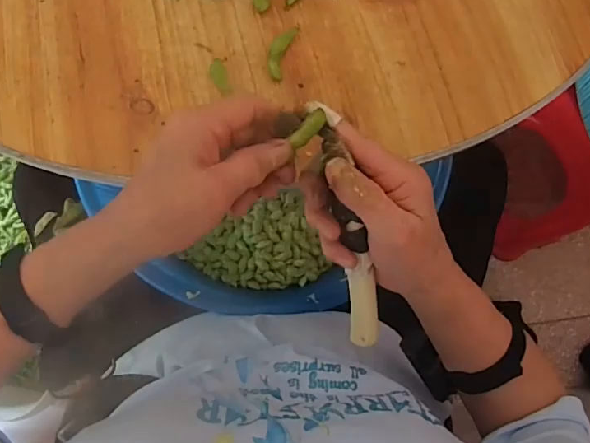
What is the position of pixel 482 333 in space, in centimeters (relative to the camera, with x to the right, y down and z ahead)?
(13.6, 8.1, 33.9)

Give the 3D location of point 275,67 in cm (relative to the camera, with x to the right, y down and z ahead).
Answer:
(-1.4, -11.9, 38.2)

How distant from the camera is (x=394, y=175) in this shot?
309 mm

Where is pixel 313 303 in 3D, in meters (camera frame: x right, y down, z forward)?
(0.019, 0.078, 0.484)

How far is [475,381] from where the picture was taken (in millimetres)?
376

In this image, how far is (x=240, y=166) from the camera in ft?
0.95

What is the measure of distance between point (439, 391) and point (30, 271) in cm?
34.3

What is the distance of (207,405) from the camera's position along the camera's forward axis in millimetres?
298

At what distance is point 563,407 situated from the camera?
13.25 inches

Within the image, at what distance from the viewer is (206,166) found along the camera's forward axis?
0.915 feet

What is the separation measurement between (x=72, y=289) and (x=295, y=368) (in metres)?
0.17

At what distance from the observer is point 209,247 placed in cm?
59.2

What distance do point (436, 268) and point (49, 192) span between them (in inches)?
17.22

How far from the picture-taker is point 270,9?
1.294 ft

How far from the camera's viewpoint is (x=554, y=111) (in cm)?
73.2
